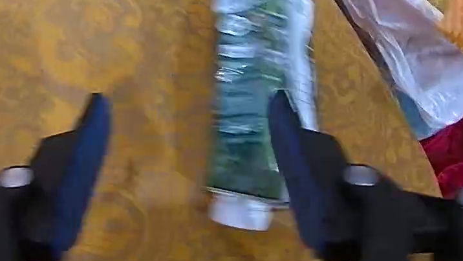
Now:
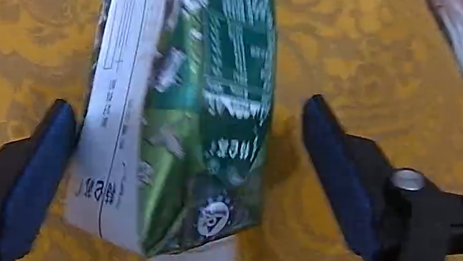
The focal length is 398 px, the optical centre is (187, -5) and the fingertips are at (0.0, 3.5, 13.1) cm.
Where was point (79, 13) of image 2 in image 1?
[118, 55]
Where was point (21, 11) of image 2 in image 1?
[74, 54]
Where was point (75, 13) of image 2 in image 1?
[116, 55]
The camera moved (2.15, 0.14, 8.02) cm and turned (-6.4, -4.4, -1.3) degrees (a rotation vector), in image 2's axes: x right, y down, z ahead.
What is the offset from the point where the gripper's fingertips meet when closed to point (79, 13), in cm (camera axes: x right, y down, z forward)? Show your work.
Match in image 1: (118, 55)
Lens distortion: small
Corrected for the turn = (118, 55) rotated by (6.4, 4.4, 1.3) degrees = (149, 9)
Parallax in x = 149 − 79 = 70 px
Pixels from centre = 149 − 187 = -38 px
Depth = (focal length × move right − pixels from centre × move ahead) / parallax = (398 × 2.15 − (-38) × 8.02) / 70 = (855.7 − (-304.76)) / 70 = 1160.46 / 70 = 16.6 cm
Right of the camera = (x − centre x) × depth / focal length = (79 − 187) × 16.6 / 398 = -4.5 cm
Down from the camera = (y − centre y) × depth / focal length = (13 − (-5)) × 16.6 / 398 = 0.8 cm
From the fingertips = (right, down, depth) − fingertips = (-4.5, 0.8, 16.6) − (0.0, 3.5, 13.1) = (-4.5, -2.7, 3.5) cm
Would the fingertips close on that exact spot? no
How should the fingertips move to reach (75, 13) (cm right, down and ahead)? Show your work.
Match in image 1: (116, 55)
Lens distortion: small
Corrected for the turn = (116, 55) rotated by (6.4, 4.4, 1.3) degrees = (147, 8)
Parallax in x = 147 − 75 = 72 px
Pixels from centre = 147 − 187 = -40 px
Depth = (focal length × move right − pixels from centre × move ahead) / parallax = (398 × 2.15 − (-40) × 8.02) / 72 = (855.7 − (-320.8)) / 72 = 1176.5 / 72 = 16.3 cm
Right of the camera = (x − centre x) × depth / focal length = (75 − 187) × 16.3 / 398 = -4.6 cm
Down from the camera = (y − centre y) × depth / focal length = (13 − (-5)) × 16.3 / 398 = 0.7 cm
From the fingertips = (right, down, depth) − fingertips = (-4.6, 0.7, 16.3) − (0.0, 3.5, 13.1) = (-4.6, -2.8, 3.2) cm
Would the fingertips close on that exact spot? no
